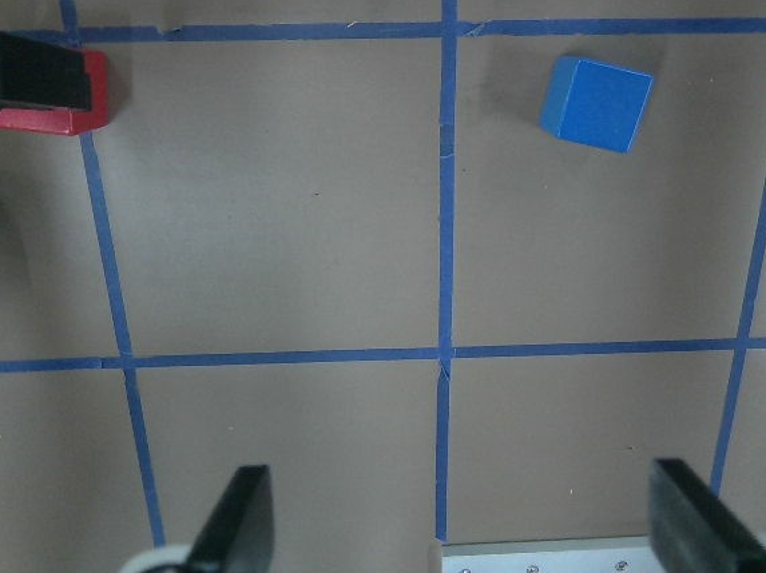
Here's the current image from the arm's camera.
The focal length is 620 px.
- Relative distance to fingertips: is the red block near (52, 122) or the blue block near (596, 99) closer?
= blue block
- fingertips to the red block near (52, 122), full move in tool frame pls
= 227 mm to the left; 112 mm up; 224 mm forward
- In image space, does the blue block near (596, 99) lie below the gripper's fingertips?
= no
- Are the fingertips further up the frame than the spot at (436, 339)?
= no
